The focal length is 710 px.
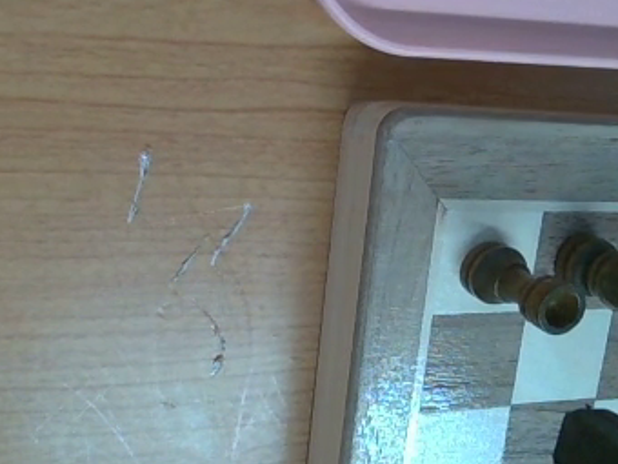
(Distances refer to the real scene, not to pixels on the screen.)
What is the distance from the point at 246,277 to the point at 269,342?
23 millimetres

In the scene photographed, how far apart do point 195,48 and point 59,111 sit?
0.04 meters

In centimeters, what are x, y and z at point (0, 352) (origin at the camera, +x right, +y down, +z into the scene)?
(-8.4, 3.3, 18.7)

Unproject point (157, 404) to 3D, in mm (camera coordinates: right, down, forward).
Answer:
(-45, 51, 208)

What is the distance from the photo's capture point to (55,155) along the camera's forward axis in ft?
0.59

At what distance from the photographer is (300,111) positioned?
0.656ft

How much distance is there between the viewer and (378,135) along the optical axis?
187 millimetres

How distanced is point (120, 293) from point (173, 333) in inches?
0.79

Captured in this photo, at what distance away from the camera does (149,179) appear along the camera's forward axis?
0.622ft

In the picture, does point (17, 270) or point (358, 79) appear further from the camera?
point (358, 79)

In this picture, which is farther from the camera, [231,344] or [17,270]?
[231,344]

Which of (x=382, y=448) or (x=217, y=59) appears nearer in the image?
(x=217, y=59)

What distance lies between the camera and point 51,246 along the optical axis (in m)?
0.18

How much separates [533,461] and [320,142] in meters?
0.12

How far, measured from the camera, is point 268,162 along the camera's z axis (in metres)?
0.20

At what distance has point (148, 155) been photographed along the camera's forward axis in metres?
0.19

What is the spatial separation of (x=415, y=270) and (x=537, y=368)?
0.180ft

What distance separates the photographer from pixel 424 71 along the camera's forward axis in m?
0.21

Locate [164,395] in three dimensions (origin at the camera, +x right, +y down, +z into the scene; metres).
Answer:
(-0.043, 0.048, 0.208)

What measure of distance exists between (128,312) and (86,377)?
2.2cm

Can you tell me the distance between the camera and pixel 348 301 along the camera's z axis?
0.20 meters
